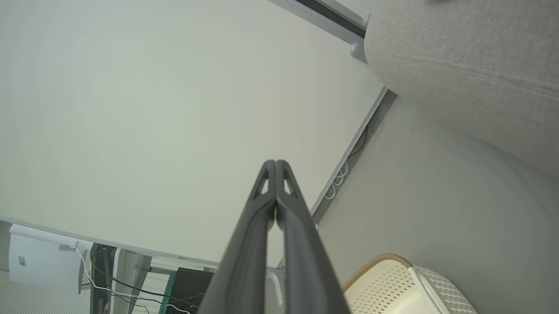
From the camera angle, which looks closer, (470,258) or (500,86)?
(500,86)

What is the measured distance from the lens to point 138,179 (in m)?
0.699

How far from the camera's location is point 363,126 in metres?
0.724

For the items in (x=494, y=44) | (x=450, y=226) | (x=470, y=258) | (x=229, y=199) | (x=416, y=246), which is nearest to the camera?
(x=494, y=44)

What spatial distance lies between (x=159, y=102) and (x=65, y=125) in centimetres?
28.4

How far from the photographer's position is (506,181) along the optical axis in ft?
1.251

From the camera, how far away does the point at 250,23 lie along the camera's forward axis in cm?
54.9

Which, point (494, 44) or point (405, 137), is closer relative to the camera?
point (494, 44)

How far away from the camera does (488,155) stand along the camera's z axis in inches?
16.61

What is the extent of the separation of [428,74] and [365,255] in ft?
1.881

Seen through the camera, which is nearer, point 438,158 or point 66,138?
point 438,158

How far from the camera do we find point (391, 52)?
0.943ft

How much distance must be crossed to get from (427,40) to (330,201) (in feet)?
2.438

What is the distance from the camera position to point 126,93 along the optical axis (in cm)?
58.0

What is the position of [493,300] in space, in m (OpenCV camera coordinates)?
(0.375, 0.253, 0.344)

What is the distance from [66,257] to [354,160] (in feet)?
3.949

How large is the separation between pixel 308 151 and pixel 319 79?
0.785ft

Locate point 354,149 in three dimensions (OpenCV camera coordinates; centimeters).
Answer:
(29.9, -2.4, 83.3)

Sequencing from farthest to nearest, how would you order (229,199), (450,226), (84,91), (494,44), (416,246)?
(229,199), (84,91), (416,246), (450,226), (494,44)

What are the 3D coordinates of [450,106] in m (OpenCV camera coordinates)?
(0.195, -0.056, 0.236)

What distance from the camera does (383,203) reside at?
2.088 ft

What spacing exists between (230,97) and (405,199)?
0.567 meters

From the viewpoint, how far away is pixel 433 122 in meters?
0.562
